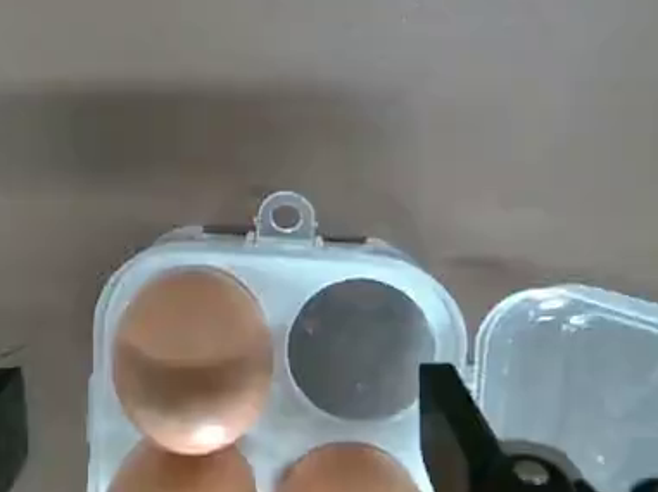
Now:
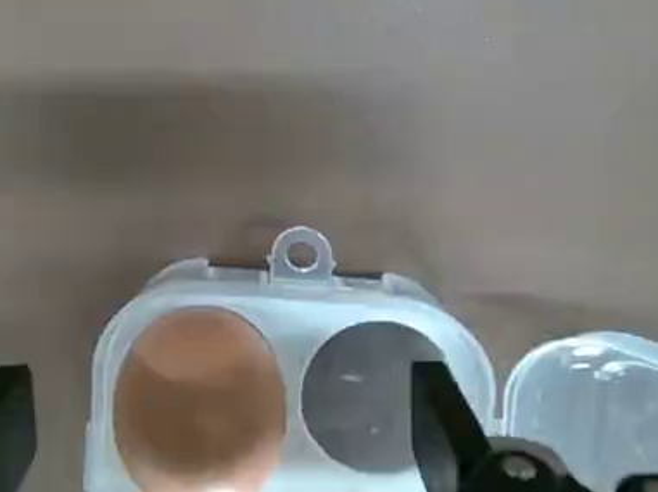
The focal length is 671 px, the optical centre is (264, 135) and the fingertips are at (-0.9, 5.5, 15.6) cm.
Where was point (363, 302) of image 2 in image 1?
[344, 261]
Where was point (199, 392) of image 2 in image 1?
[191, 345]
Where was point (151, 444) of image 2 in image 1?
[148, 391]
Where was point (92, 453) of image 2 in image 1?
[94, 404]
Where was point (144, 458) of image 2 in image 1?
[141, 403]
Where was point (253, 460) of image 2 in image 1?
[241, 405]
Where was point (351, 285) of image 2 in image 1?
[333, 246]
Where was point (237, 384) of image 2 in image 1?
[226, 337]
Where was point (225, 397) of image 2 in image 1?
[215, 350]
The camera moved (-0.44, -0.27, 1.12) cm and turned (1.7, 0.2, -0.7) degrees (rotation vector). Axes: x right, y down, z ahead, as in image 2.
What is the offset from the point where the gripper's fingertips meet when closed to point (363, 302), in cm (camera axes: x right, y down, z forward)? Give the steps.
Same point in image 1: (344, 261)
Lens distortion: small
With the camera's turn undone = (344, 261) rotated by (-1.7, -0.2, 0.7) degrees = (340, 283)
Parallax in x = 340 - 363 = -23 px
Pixels from centre = 340 - 264 = 76 px
Depth = (focal length · move right - pixels from centre · move ahead) / parallax = (671 · (-0.44) - 76 · 1.12) / (-23) = (-295.24 - 85.12) / (-23) = -380.36 / (-23) = 16.5 cm
Right of the camera = (x - centre x) · depth / focal length = (363 - 264) · 16.5 / 671 = 2.4 cm
Down from the camera = (y - centre y) · depth / focal length = (302 - 135) · 16.5 / 671 = 4.1 cm
Offset = (right, down, depth) - fingertips = (2.4, 4.1, 16.5) - (-0.9, 5.5, 15.6) = (3.3, -1.4, 0.9) cm
Would the fingertips close on that exact spot? maybe
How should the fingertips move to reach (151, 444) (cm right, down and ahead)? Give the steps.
Same point in image 1: (148, 391)
Lens distortion: small
With the camera's turn undone = (148, 391) rotated by (-1.7, -0.2, 0.7) degrees = (141, 413)
Parallax in y = 413 - 444 = -31 px
Pixels from centre = 413 - 135 = 278 px
Depth = (focal length · move down - pixels from centre · move ahead) / parallax = (671 · (-0.27) - 278 · 1.12) / (-31) = (-181.17 - 311.36) / (-31) = -492.53 / (-31) = 15.9 cm
Right of the camera = (x - centre x) · depth / focal length = (151 - 264) · 15.9 / 671 = -2.7 cm
Down from the camera = (y - centre y) · depth / focal length = (444 - 135) · 15.9 / 671 = 7.3 cm
Offset = (right, down, depth) - fingertips = (-2.7, 7.3, 15.9) - (-0.9, 5.5, 15.6) = (-1.8, 1.8, 0.3) cm
Would the fingertips close on that exact spot? no
